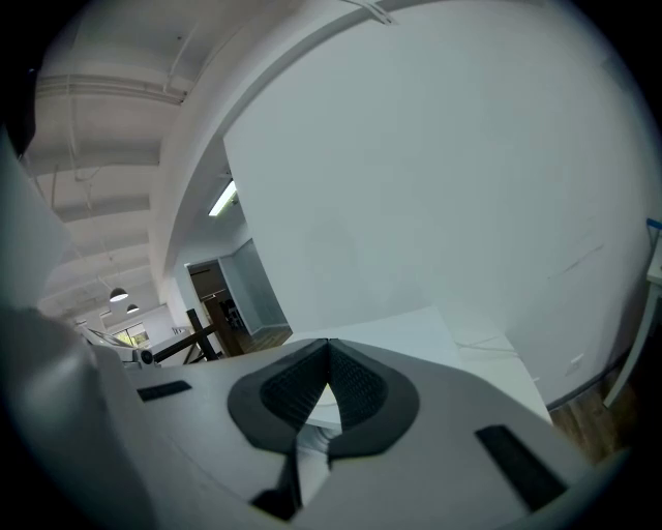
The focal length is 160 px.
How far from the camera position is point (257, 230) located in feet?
2.237

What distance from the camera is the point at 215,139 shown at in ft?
2.170

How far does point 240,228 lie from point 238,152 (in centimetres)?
334.5

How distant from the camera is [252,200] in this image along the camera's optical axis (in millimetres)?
652

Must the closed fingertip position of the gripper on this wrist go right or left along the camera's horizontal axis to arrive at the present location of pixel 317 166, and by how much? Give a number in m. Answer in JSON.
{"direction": "left", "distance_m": 0.037}

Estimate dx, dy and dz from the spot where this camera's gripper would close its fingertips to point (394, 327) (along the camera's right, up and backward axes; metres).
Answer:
(0.154, -0.093, -0.220)

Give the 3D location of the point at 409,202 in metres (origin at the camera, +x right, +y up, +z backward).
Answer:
(0.220, 0.170, -0.391)

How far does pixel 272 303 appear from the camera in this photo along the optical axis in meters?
3.802

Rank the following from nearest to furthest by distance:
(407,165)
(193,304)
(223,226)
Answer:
(407,165)
(193,304)
(223,226)

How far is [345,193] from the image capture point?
1.521ft

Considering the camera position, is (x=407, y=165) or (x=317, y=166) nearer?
(x=407, y=165)

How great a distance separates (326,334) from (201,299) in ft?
14.148

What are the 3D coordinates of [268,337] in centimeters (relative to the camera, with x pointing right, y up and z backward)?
(-148.8, -180.1, -344.7)

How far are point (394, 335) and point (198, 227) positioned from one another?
4470 mm

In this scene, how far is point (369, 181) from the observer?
423 mm

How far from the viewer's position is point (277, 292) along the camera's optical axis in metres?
0.716

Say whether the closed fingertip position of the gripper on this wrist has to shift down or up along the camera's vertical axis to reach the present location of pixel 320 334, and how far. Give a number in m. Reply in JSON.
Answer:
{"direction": "down", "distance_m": 0.164}

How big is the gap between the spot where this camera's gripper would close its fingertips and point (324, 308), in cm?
52.2

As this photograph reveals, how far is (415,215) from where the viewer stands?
1.290ft

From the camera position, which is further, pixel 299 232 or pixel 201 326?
pixel 201 326

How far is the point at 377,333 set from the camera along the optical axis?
13.10 inches

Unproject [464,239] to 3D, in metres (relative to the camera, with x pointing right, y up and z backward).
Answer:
(0.368, 0.066, -0.346)

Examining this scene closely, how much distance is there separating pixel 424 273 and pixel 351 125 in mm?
510

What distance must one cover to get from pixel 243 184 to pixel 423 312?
0.878m

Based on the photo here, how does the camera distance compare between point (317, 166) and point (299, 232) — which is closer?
point (317, 166)

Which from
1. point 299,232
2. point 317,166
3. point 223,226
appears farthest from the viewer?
point 223,226

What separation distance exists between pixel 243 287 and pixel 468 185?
4863mm
